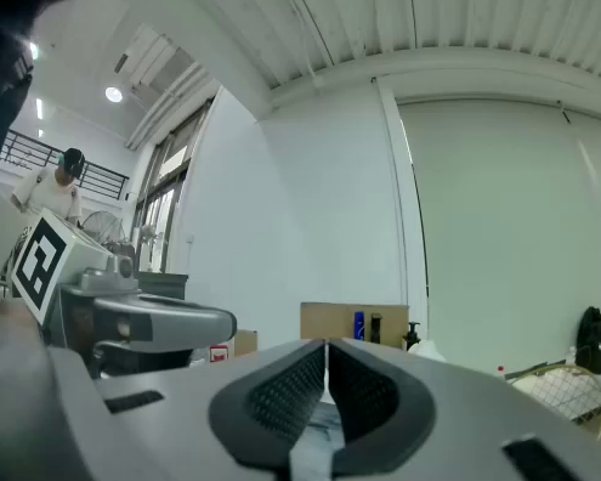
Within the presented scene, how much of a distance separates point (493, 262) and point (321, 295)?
1072 millimetres

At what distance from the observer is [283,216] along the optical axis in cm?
126.7

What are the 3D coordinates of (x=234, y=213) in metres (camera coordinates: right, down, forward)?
(-0.551, -0.229, 1.519)

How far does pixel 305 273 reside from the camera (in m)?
1.099

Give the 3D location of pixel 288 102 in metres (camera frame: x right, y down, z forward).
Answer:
(-0.147, -1.295, 1.519)

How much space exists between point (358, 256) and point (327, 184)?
520 mm

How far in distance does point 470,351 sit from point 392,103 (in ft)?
5.557

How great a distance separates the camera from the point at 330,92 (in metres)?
1.351

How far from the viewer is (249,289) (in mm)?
1280

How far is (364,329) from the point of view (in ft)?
2.556

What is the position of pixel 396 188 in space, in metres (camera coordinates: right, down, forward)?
(0.538, -0.300, 0.936)

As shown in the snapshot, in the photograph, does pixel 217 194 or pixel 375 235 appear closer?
pixel 375 235

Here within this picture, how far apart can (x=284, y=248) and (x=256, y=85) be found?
1498mm

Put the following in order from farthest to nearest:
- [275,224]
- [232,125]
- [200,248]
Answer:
[232,125]
[200,248]
[275,224]

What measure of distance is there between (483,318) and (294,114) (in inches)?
81.92

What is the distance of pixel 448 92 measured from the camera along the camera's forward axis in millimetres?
978

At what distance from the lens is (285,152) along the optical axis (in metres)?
1.401

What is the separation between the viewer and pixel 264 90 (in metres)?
1.477

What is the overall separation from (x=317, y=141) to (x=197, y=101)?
385.2 cm

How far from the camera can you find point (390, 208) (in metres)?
0.938

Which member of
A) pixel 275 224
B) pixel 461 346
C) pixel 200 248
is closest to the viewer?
pixel 461 346

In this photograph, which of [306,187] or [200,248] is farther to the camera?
[200,248]

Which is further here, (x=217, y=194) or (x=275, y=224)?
(x=217, y=194)
